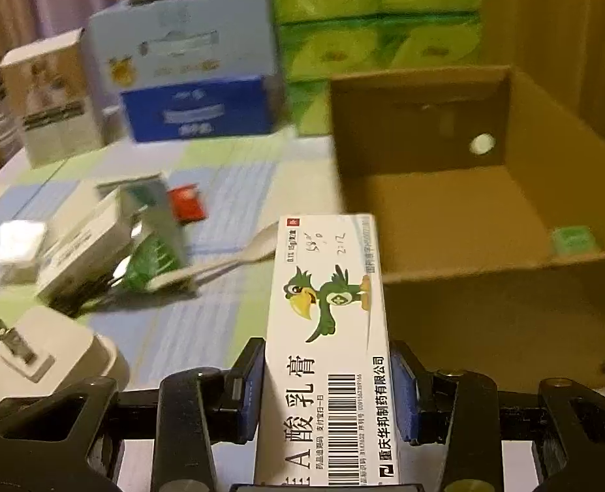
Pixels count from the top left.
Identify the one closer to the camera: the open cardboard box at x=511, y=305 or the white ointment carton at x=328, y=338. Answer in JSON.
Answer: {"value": "white ointment carton"}
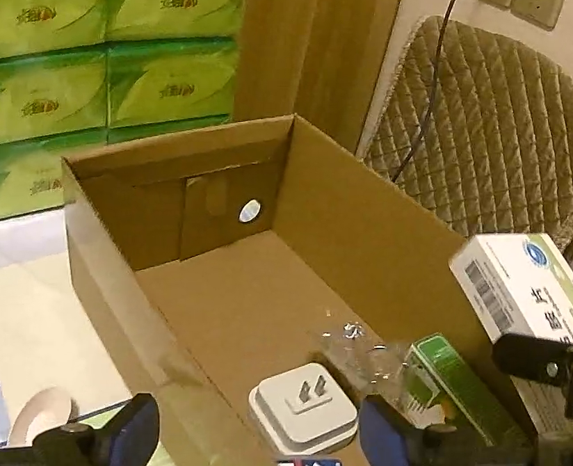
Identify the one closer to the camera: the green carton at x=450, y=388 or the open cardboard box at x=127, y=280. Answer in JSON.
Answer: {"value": "open cardboard box"}
